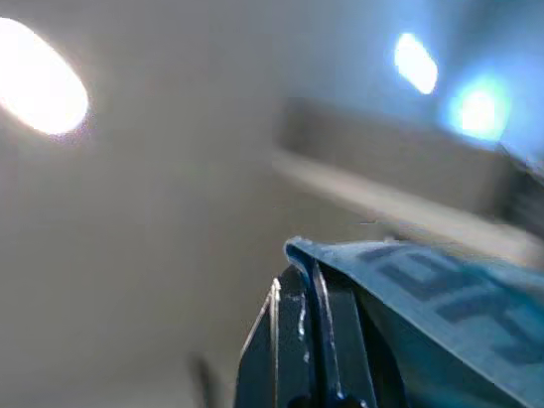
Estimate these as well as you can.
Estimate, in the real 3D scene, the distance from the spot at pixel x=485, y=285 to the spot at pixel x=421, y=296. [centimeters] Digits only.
3
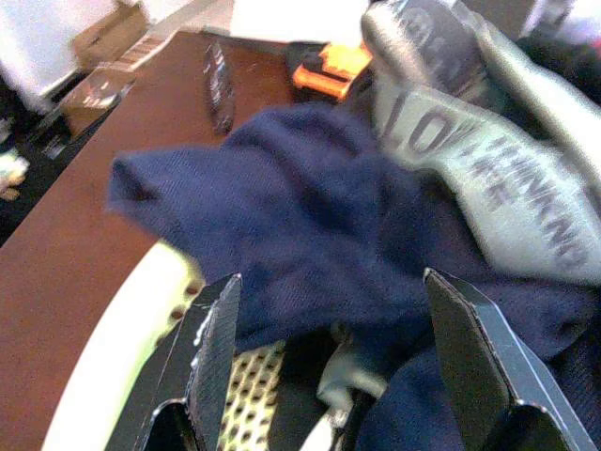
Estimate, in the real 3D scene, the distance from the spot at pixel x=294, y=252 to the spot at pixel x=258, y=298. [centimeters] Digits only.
2
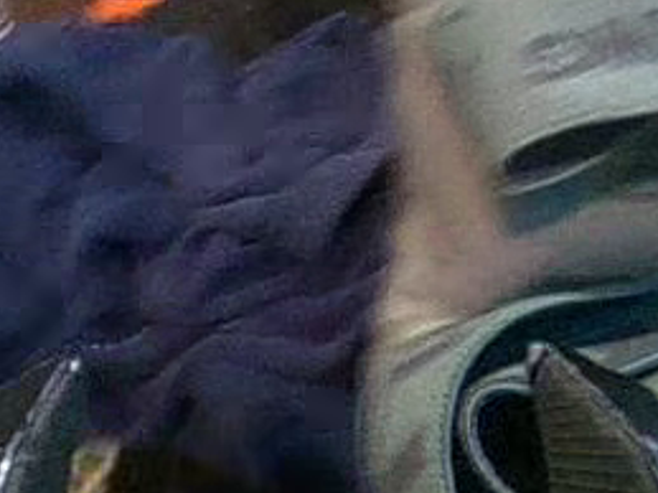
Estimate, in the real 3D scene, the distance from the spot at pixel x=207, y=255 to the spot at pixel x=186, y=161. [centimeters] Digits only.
3
